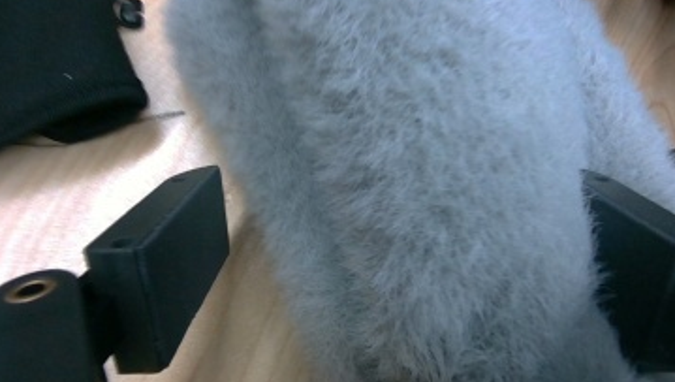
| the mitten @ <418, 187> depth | 8 cm. |
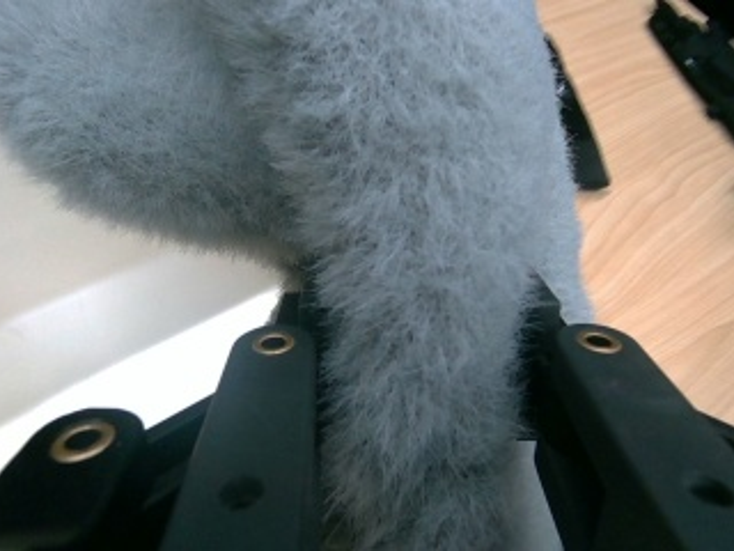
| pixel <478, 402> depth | 8 cm. |
